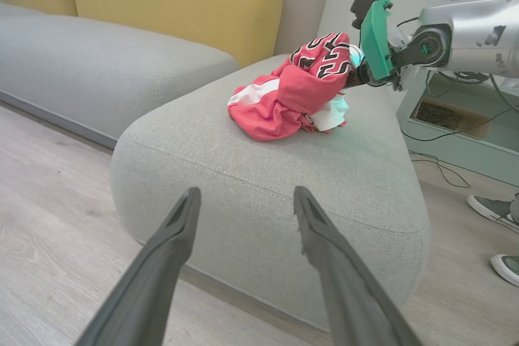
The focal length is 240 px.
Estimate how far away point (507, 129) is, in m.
1.142
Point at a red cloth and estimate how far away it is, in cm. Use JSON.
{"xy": [268, 111], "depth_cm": 37.5}
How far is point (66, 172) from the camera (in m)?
0.759
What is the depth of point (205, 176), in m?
0.354
